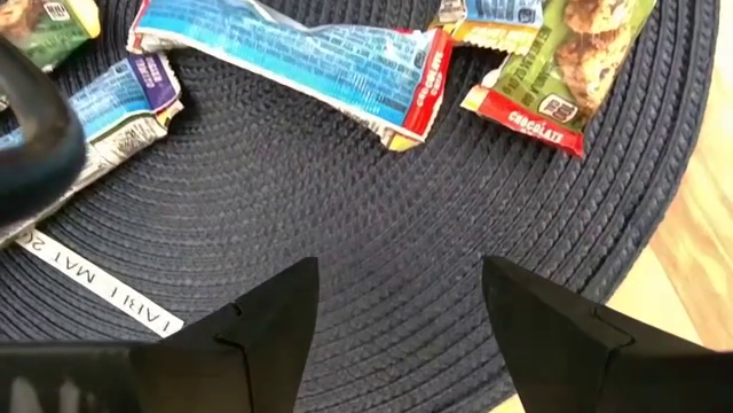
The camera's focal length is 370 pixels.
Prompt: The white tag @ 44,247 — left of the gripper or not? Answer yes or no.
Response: yes

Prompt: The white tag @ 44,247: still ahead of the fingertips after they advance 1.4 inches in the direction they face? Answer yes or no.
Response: yes

